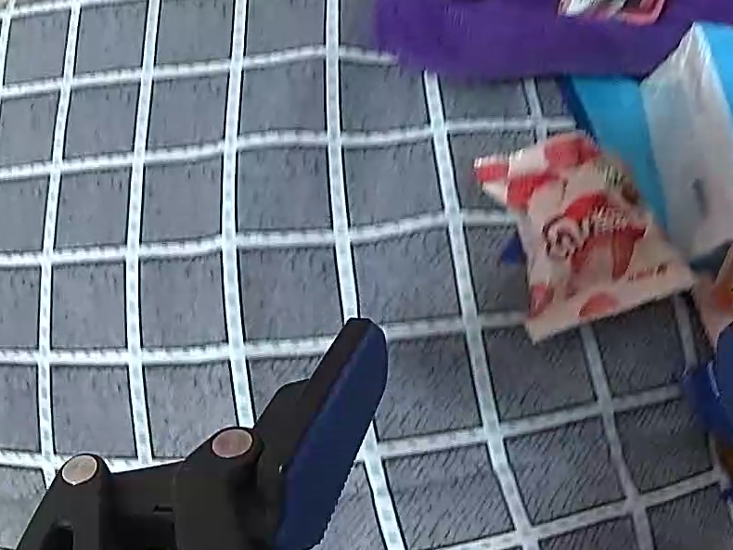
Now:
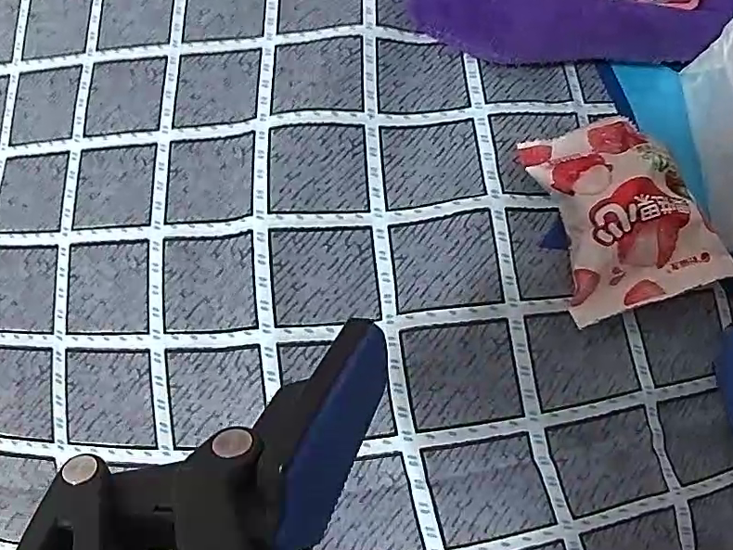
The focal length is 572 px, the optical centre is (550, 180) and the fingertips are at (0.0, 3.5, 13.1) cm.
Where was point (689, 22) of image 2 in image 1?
[649, 35]
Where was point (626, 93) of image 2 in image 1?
[586, 106]
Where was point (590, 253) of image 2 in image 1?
[544, 268]
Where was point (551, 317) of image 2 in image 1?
[508, 330]
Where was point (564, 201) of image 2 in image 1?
[520, 217]
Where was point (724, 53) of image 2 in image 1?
[680, 66]
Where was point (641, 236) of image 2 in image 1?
[595, 250]
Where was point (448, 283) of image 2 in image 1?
[407, 298]
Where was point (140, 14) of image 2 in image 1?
[114, 39]
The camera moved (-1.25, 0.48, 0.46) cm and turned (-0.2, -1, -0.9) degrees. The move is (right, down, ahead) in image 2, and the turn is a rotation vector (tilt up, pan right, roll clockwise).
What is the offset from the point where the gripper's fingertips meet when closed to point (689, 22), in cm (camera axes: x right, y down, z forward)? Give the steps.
Same point in image 1: (649, 35)
Lens distortion: too large to triangulate
Estimated depth ≈ 22.3 cm
Right of the camera ≈ 5.7 cm
Down from the camera ≈ -6.5 cm
From the fingertips = (right, down, depth) − fingertips = (5.7, -6.5, 22.3) − (0.0, 3.5, 13.1) = (5.7, -10.0, 9.2) cm
Between the fingers? no
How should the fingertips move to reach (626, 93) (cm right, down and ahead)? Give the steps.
Same point in image 1: (586, 106)
Lens distortion: small
With the camera's turn undone = (586, 106) rotated by (0.2, 1, 0.9) degrees = (597, 105)
Parallax in x = 597 − 626 = -29 px
Pixels from centre = 597 − 550 = 47 px
Depth = (focal length × move right − pixels from centre × move ahead) ÷ parallax = (572 × (-1.25) − 47 × 0.46) ÷ (-29) = (-715 − 21.62) ÷ (-29) = -736.62 ÷ (-29) = 25.4 cm
Right of the camera = (x − centre x) × depth ÷ focal length = (626 − 550) × 25.4 ÷ 572 = 3.4 cm
Down from the camera = (y − centre y) × depth ÷ focal length = (93 − 180) × 25.4 ÷ 572 = -3.9 cm
From the fingertips = (right, down, depth) − fingertips = (3.4, -3.9, 25.4) − (0.0, 3.5, 13.1) = (3.4, -7.4, 12.3) cm
Between the fingers? no
